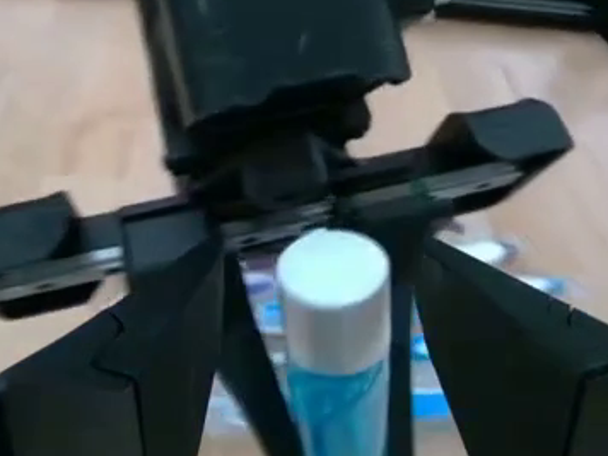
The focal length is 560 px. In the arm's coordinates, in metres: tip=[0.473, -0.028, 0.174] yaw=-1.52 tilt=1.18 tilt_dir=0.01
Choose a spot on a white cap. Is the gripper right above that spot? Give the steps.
White cap: pixel (333, 287)
Where the gripper would land: (311, 272)
Gap right in the picture ~ 0.005 m
Gap up in the picture ~ -0.004 m
Picture right, in the arm's axes = (cos(yaw), sin(yaw)) = (cos(-1.52), sin(-1.52)) = (0.051, -0.999)
Picture up, in the arm's axes = (-sin(yaw), cos(yaw)) = (0.999, 0.051)
Move = gap right * picture right + gap up * picture up = 0.005 * (0.051, -0.999) + (-0.004) * (0.999, 0.051) = (-0.004, -0.005) m
Goal = tip + move = (0.473, -0.028) + (-0.004, -0.005) = (0.469, -0.033) m
Distance to move = sqrt((-0.004)**2 + (-0.005)**2) = 0.006 m
Lined up (within 0.02 m)? 0.006 < 0.02, so yes
